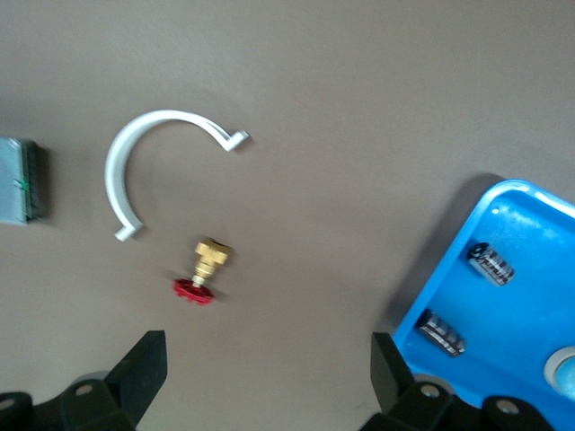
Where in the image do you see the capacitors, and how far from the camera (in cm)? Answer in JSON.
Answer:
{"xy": [442, 333], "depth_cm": 41.6}

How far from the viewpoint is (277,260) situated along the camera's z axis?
0.437m

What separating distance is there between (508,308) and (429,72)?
0.305 metres

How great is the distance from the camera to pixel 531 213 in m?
0.406

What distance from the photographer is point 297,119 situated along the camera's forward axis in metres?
0.398

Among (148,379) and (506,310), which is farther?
(506,310)

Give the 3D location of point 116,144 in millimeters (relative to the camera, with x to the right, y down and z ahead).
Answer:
(-198, -86, 394)

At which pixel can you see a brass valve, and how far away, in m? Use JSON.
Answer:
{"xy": [205, 269], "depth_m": 0.415}

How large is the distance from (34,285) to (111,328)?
11.6 centimetres

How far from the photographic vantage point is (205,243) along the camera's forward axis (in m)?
0.416

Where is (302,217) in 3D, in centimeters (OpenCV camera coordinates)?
(1.4, -0.2, 42.3)

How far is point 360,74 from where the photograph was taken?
1.259 ft

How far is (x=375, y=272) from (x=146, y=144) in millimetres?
319

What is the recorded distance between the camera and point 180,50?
0.387m

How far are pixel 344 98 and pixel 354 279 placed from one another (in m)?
0.218

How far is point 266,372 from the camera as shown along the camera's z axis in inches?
18.66

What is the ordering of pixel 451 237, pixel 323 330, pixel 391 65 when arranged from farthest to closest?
pixel 323 330 → pixel 451 237 → pixel 391 65

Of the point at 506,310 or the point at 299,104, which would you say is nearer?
the point at 299,104

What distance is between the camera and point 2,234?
17.64 inches
